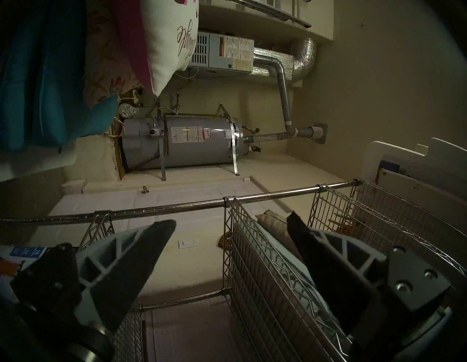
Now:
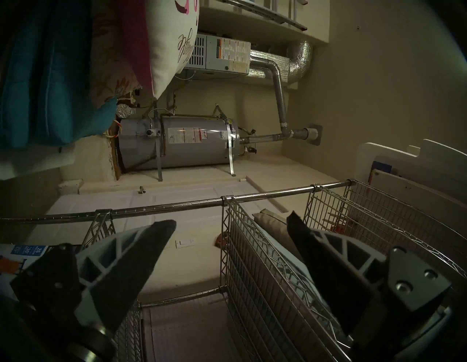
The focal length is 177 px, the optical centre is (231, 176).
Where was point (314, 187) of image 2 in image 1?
[320, 187]
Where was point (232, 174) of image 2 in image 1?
[236, 173]
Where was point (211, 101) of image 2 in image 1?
[214, 100]
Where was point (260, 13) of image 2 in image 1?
[263, 10]
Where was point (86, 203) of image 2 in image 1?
[89, 203]
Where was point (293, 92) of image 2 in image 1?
[297, 90]
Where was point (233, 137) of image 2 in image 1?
[236, 136]
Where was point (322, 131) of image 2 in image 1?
[327, 129]
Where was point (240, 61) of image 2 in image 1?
[244, 59]
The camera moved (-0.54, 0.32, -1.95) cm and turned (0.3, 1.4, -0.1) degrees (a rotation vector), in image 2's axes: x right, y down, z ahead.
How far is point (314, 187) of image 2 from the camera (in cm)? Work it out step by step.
Match in image 1: (320, 187)
Lens distortion: small
Corrected for the turn = (320, 187) rotated by (-0.3, -1.4, 0.1) degrees = (315, 188)
Parallax in x = 315 - 314 = 1 px, too small to triangulate
Depth by eye: about 68.1 cm
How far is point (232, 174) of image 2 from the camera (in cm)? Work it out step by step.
Match in image 1: (236, 173)
Lens distortion: small
Corrected for the turn = (236, 173) rotated by (-0.3, -1.4, 0.1) degrees = (232, 174)
Parallax in x = 232 - 232 = 0 px, too small to triangulate
Depth by eye: about 216.0 cm
